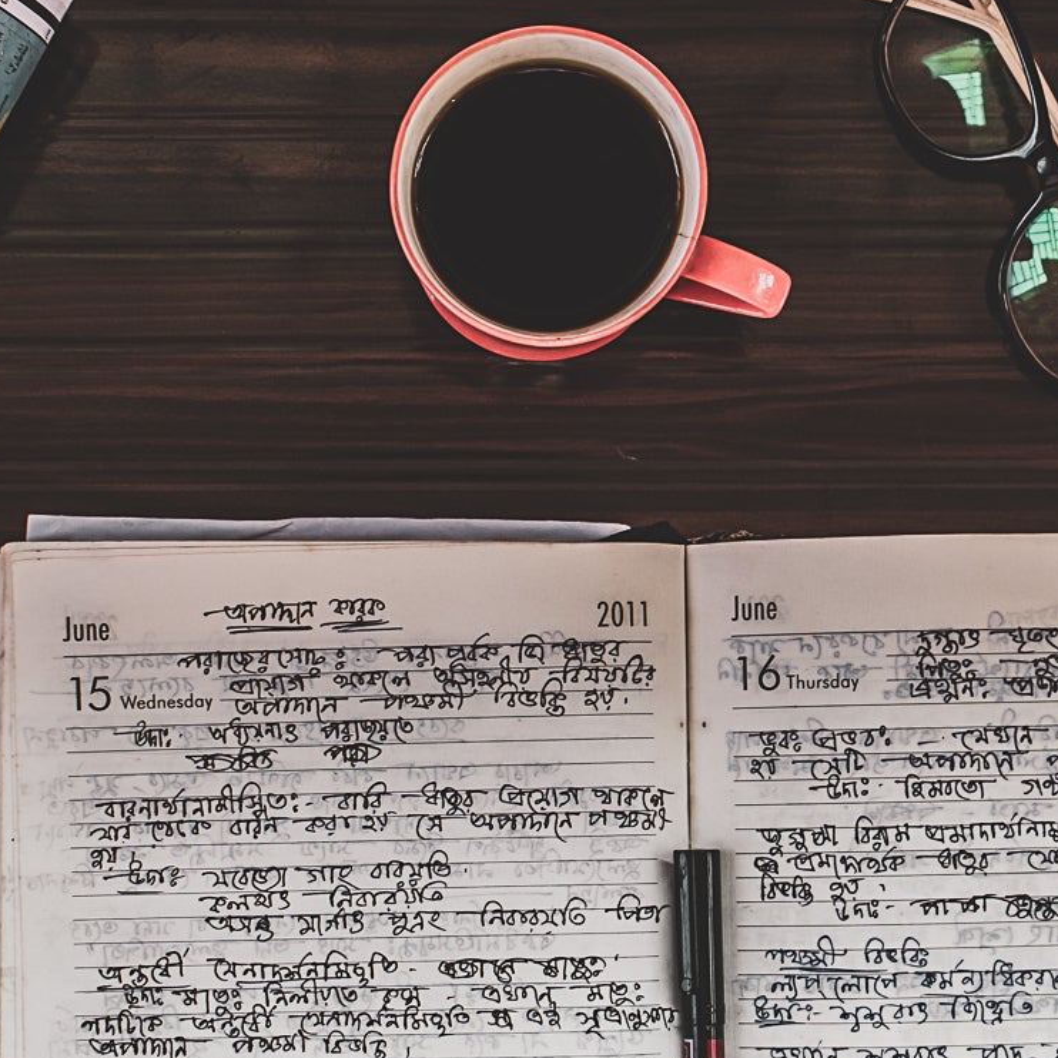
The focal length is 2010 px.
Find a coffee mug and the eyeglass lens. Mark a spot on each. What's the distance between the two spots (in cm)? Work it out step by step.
Coffee mug: pixel (561, 197), depth ≈ 45.9 cm
Eyeglass lens: pixel (957, 66), depth ≈ 48.3 cm
Gap in the image plane ≈ 10.3 cm
Depth gap = 48.3 - 45.9 = 2.4 cm
Distance = √(gap in the image plane² + depth gap²) = √(10.3² + 2.4²) = 10.6 cm
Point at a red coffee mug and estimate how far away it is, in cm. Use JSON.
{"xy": [683, 255], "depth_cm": 45.6}
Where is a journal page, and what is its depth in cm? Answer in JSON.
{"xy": [1043, 1025], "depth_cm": 49.6}
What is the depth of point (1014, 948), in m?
0.496
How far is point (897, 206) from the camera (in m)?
0.490
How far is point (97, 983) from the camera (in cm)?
49.0
